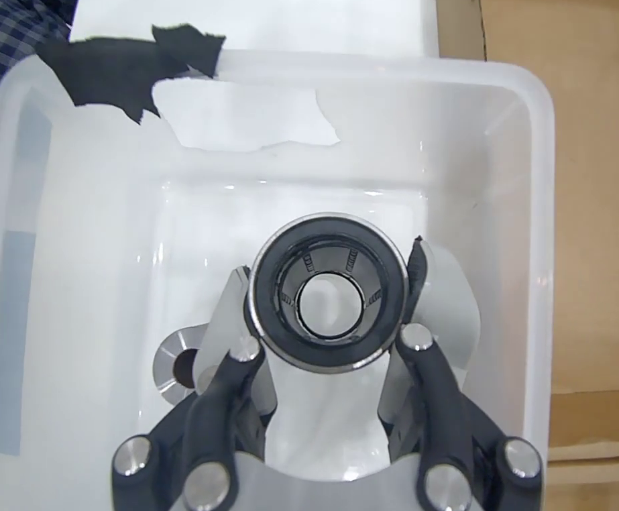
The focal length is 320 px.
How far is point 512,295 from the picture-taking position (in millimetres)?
107

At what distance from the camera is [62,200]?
0.15 metres

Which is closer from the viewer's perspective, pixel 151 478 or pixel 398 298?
pixel 151 478

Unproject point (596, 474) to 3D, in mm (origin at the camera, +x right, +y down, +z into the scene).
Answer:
(119, 92, 111)

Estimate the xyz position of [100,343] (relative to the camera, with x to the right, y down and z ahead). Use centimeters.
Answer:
(-12.4, 5.2, 19.6)

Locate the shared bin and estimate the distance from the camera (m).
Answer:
(359,66), 0.108 m

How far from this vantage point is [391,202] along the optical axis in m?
0.20

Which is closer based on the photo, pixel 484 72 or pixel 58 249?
pixel 484 72

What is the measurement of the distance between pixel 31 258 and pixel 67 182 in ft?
0.13

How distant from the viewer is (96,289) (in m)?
0.19

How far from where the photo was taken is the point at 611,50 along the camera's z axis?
0.638 feet

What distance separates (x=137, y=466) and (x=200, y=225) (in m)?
0.16

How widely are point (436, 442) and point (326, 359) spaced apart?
4.3cm

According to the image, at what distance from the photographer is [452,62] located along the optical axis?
104mm

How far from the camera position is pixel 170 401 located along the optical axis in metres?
0.15

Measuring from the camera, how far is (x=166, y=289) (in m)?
0.21

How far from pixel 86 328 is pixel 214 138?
124 mm
